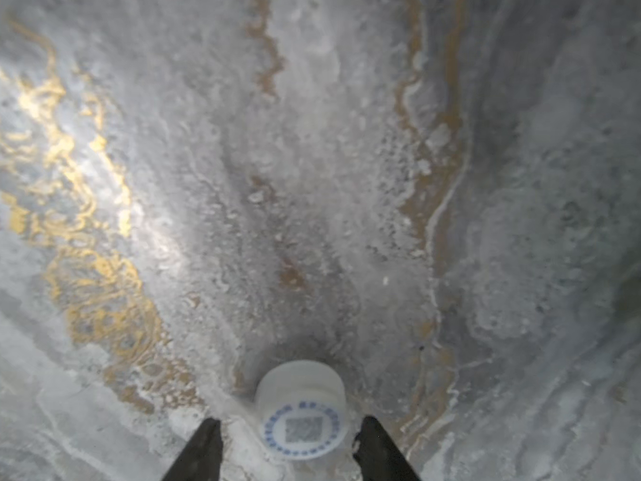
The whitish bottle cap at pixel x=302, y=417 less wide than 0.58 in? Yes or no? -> No
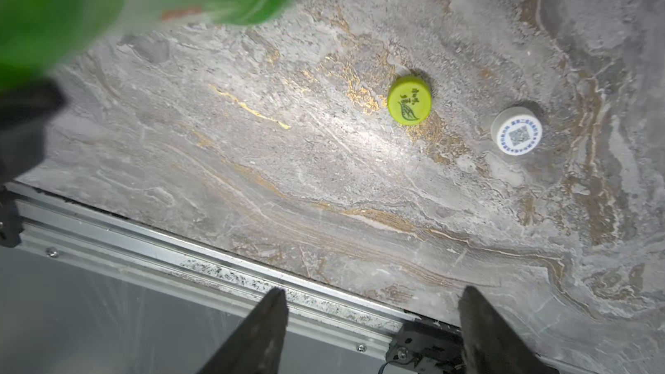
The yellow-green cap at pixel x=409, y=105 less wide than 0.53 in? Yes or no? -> No
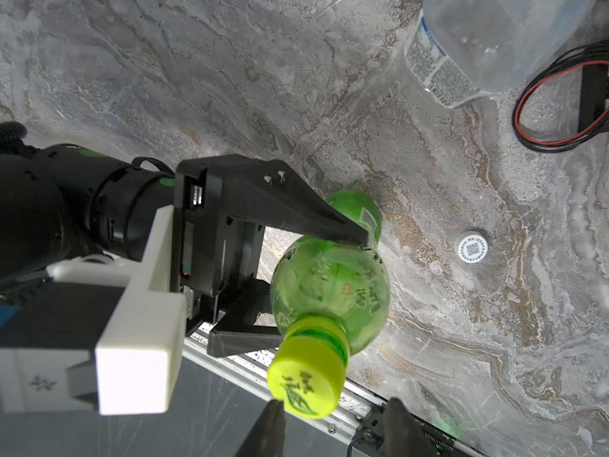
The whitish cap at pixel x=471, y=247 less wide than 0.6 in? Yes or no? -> No
